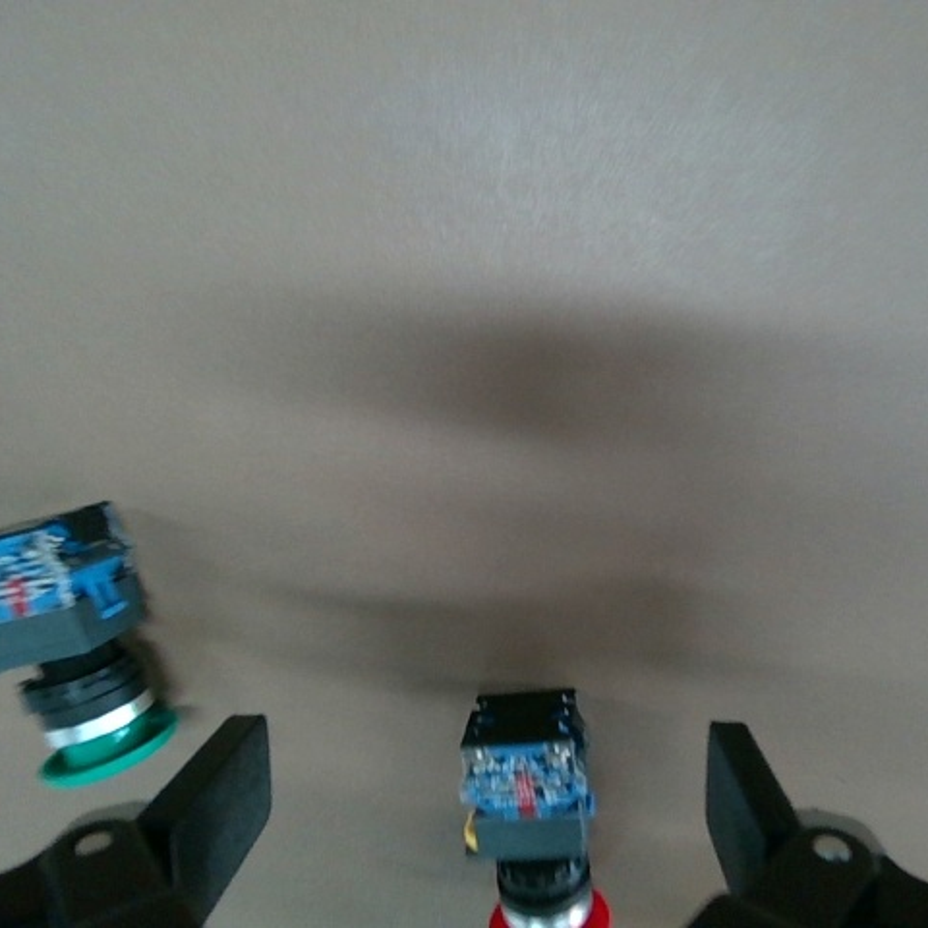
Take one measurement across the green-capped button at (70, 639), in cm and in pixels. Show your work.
True size ≈ 7.7 cm
Edges: (25, 523), (121, 770)
Apparent size = √((121 - 25)² + (770 - 523)²) = 265 px
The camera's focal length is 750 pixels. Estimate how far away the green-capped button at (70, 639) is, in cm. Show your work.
Distance = focal length · true size / apparent size = 750 · 7.7 / 265 = 21.8 cm
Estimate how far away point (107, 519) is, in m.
0.228
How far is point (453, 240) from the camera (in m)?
0.203
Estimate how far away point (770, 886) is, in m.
0.097
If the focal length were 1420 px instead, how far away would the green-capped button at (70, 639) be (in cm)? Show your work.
Distance = focal length · true size / apparent size = 1420 · 7.7 / 265 = 41.3 cm
